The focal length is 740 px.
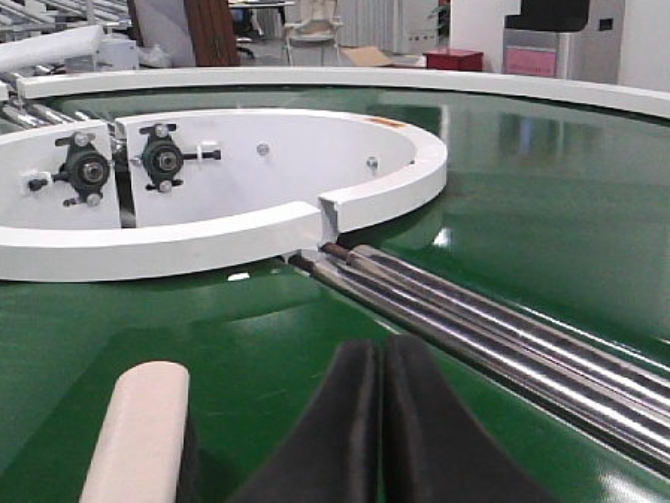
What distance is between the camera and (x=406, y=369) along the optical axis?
10.8 centimetres

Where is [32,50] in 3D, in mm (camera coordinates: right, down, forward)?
(-765, -513, 1898)

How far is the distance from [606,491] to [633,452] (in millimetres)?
39

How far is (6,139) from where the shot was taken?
99.6cm

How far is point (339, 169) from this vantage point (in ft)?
3.664

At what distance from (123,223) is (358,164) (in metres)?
0.368

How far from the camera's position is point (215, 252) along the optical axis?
64.3 centimetres

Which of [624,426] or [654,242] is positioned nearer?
[624,426]

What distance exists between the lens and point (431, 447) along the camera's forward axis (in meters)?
0.084

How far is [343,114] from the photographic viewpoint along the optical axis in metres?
1.131

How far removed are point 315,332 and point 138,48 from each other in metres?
1.862

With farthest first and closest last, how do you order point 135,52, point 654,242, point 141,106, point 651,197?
point 135,52 → point 141,106 → point 651,197 → point 654,242

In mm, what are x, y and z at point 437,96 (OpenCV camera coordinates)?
(217, -326, 1523)

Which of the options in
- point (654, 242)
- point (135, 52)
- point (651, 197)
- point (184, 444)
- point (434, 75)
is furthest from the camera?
point (135, 52)

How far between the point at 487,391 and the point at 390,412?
1.268 feet

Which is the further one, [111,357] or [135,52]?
[135,52]

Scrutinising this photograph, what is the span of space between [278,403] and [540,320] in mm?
218

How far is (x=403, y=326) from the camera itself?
0.557m

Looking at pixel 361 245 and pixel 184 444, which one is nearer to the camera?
pixel 184 444

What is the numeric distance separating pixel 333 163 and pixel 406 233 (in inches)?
15.81

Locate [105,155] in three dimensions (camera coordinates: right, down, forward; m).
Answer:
(-0.330, -0.139, 1.081)

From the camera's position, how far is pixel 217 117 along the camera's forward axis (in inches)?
45.83

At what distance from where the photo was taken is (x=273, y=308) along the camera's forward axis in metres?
0.588
